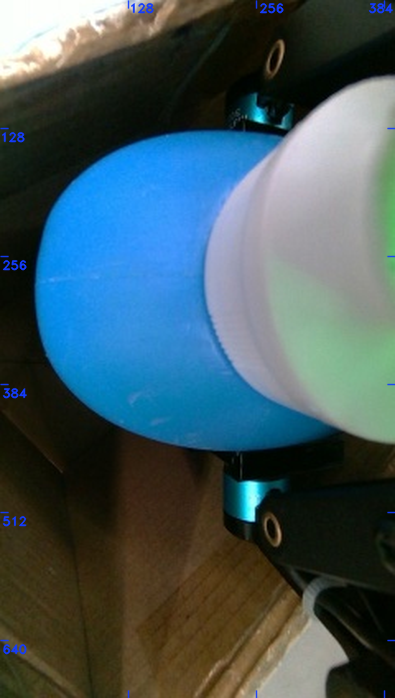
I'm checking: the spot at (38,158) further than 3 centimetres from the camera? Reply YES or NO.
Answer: YES.
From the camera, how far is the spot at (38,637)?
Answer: It's about 6.8 centimetres away.
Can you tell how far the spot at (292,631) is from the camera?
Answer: The camera is 6.3 centimetres from the spot at (292,631).
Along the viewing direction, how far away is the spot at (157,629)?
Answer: 7.7 centimetres.
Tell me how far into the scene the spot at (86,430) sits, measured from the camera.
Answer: Looks like 20.7 centimetres.
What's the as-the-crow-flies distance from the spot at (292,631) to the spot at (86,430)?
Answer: I get 16.5 centimetres.
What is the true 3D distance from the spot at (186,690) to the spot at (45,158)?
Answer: They're about 10.0 centimetres apart.
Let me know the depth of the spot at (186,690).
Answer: About 6.3 centimetres.
